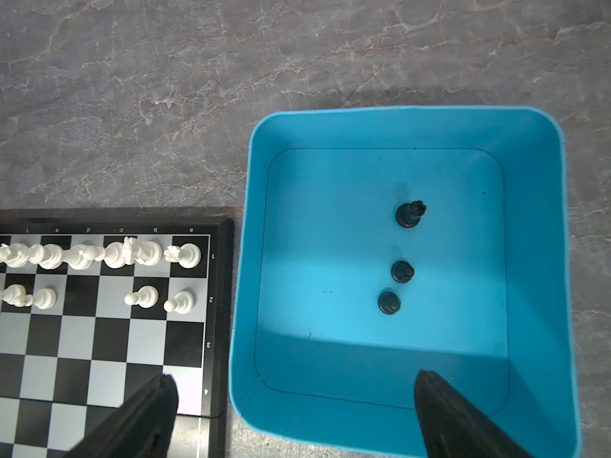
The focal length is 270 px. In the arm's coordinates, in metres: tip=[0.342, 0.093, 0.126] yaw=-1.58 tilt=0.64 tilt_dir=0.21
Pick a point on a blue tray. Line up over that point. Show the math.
Blue tray: at (530, 245)
Going straight down, the gripper lands at: (315, 327)
Gap right in the image ~ 0.139 m
Gap up in the image ~ 0.053 m
Image right, in the arm's axes = (cos(yaw), sin(yaw)) = (cos(-1.58), sin(-1.58)) = (-0.009, -1.000)
Image up, in the arm's axes = (-sin(yaw), cos(yaw)) = (1.000, -0.009)
Move = gap right * image right + gap up * image up = 0.139 * (-0.009, -1.000) + 0.053 * (1.000, -0.009) = (0.052, -0.139) m
Target = tip + move = (0.342, 0.093) + (0.052, -0.139) = (0.394, -0.046) m
Length of the move = sqrt(0.052**2 + (-0.139)**2) = 0.148 m
Already lined up (within 0.02 m)? 0.148 >= 0.02, so no
